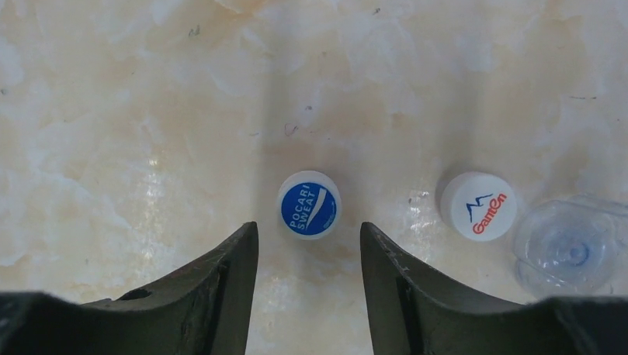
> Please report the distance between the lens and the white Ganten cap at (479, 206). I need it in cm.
15.0 centimetres
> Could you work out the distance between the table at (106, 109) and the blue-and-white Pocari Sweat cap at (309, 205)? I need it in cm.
11.2 centimetres
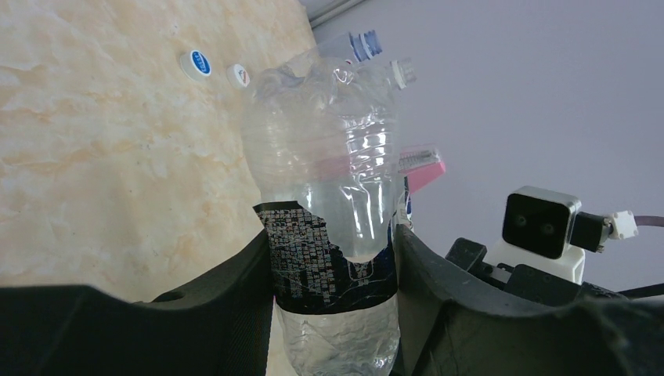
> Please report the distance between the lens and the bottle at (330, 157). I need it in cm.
11.4 centimetres
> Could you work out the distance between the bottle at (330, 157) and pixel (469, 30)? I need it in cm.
79.3 centimetres
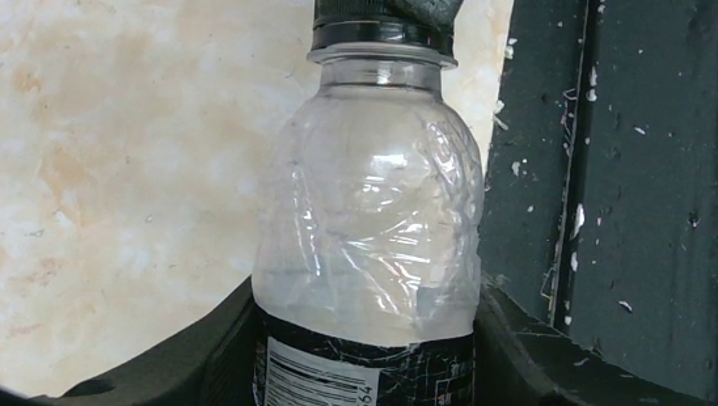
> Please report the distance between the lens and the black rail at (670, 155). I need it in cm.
24.0 centimetres
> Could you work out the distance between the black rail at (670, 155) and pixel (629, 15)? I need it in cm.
7.1 centimetres
